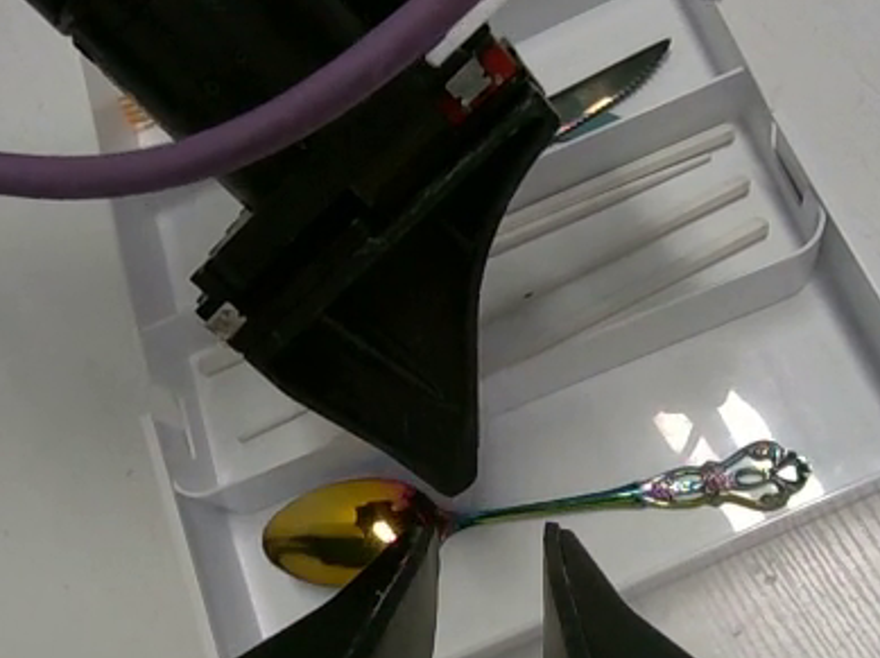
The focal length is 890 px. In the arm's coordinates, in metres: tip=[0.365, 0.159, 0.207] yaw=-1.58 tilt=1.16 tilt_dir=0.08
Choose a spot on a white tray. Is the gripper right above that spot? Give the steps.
White tray: pixel (779, 347)
Spot straight below the gripper: (608, 630)
Gap right in the image ≈ 0.068 m
Gap up in the image ≈ 0.106 m
Image right, in the arm's axes = (cos(yaw), sin(yaw)) = (cos(-1.58), sin(-1.58)) = (-0.009, -1.000)
Image up, in the arm's axes = (-sin(yaw), cos(yaw)) = (1.000, -0.009)
Move = gap right × image right + gap up × image up = 0.068 × (-0.009, -1.000) + 0.106 × (1.000, -0.009) = (0.105, -0.069) m
New position = tip + move = (0.365, 0.159) + (0.105, -0.069) = (0.470, 0.090) m
Length of the move = √(0.105² + (-0.069)²) = 0.126 m
Lined up (within 0.02 m)? 0.126 ≥ 0.02, so no
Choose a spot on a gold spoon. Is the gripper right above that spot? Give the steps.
Gold spoon: pixel (335, 527)
Spot straight below the gripper: (608, 630)
Gap right in the image ≈ -0.098 m
Gap up in the image ≈ 0.036 m
Image right, in the arm's axes = (cos(yaw), sin(yaw)) = (cos(-1.58), sin(-1.58)) = (-0.009, -1.000)
Image up, in the arm's axes = (-sin(yaw), cos(yaw)) = (1.000, -0.009)
Move = gap right × image right + gap up × image up = -0.098 × (-0.009, -1.000) + 0.036 × (1.000, -0.009) = (0.037, 0.098) m
New position = tip + move = (0.365, 0.159) + (0.037, 0.098) = (0.402, 0.257) m
Length of the move = √(0.037² + 0.098²) = 0.105 m
Lined up (within 0.02 m)? 0.105 ≥ 0.02, so no
